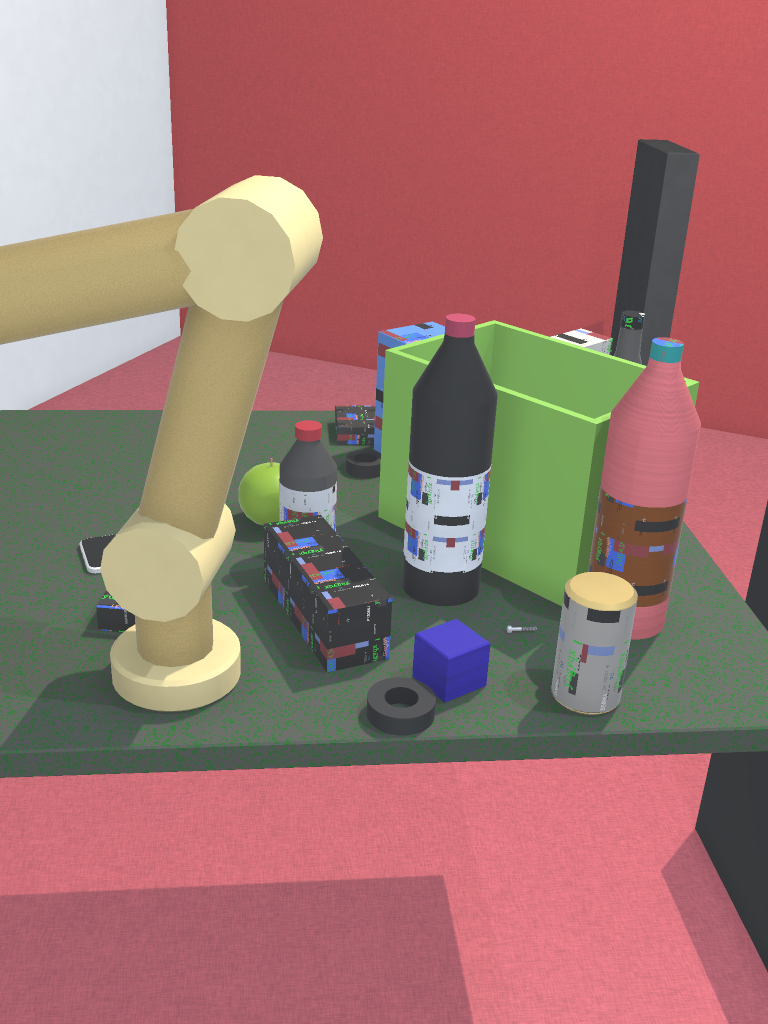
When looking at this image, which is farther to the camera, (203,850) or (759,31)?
(759,31)

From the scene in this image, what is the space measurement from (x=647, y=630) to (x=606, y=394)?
0.311 metres

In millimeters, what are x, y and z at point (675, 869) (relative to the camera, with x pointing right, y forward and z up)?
(563, 2093, -690)

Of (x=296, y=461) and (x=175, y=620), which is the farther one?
(x=296, y=461)

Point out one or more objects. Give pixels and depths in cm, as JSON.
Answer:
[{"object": "cube", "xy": [451, 659], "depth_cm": 100.8}, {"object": "bottle", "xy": [647, 484], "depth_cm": 106.3}]

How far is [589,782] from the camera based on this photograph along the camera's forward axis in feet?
7.578

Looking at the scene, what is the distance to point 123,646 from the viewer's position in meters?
1.030

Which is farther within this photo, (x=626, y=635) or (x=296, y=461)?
(x=296, y=461)

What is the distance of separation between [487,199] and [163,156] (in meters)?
1.407

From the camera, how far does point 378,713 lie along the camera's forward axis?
98.2 centimetres

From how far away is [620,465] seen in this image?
3.514 ft

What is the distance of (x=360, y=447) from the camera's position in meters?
1.572

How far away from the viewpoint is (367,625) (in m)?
1.060

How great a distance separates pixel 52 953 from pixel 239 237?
1499 mm

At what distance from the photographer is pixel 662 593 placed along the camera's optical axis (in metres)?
1.128

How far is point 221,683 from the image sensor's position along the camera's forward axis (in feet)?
3.311

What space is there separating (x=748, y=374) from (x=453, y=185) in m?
1.332

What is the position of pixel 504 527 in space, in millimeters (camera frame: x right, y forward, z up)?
(136, 1224, -17)
